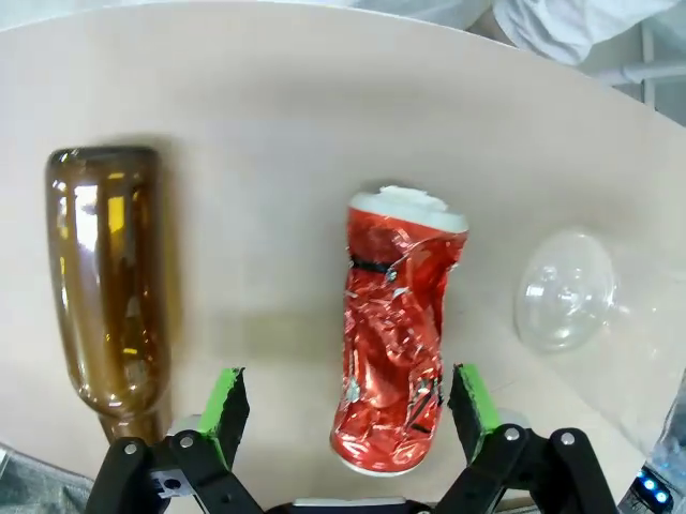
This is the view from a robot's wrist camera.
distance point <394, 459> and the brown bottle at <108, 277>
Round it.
15 cm.

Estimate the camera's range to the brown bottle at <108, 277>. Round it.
14 cm.

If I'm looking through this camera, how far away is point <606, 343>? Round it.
22 cm.

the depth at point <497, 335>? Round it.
21 cm.

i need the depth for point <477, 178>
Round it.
19 cm.

